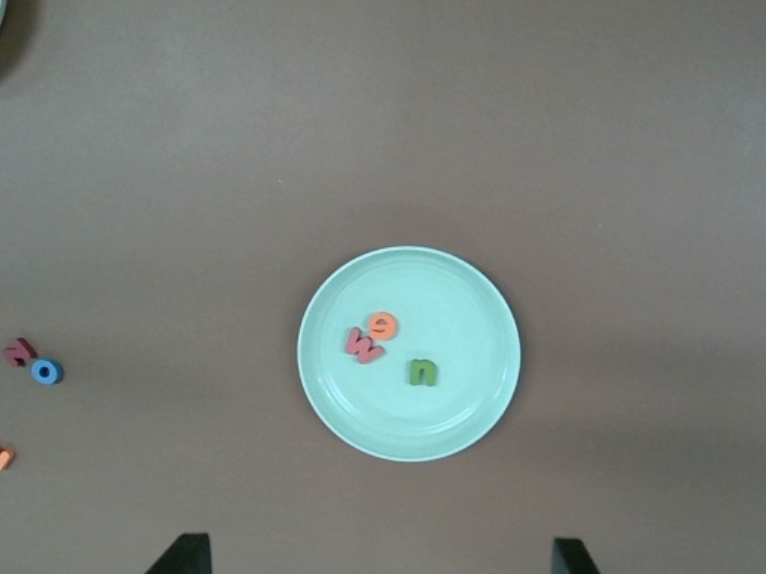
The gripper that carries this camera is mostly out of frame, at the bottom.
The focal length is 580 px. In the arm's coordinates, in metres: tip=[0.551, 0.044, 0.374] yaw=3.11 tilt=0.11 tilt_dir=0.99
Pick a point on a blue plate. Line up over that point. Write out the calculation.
Blue plate: pixel (456, 322)
Where the gripper would land: (433, 318)
Error right in the image ≈ 0.020 m
Error up in the image ≈ -0.003 m
Image right, in the arm's axes = (cos(yaw), sin(yaw)) = (cos(3.11), sin(3.11)) = (-1.000, 0.032)
Image up, in the arm's axes = (-sin(yaw), cos(yaw)) = (-0.032, -1.000)
Move = error right × image right + error up × image up = 0.020 × (-1.000, 0.032) + (-0.003) × (-0.032, -1.000) = (-0.020, 0.004) m
Goal = tip + move = (0.551, 0.044) + (-0.020, 0.004) = (0.531, 0.048) m
Length of the move = √((-0.020)² + 0.004²) = 0.02040 m
Lined up before the move (within 0.02 m)? 0.02040 ≥ 0.02, so no
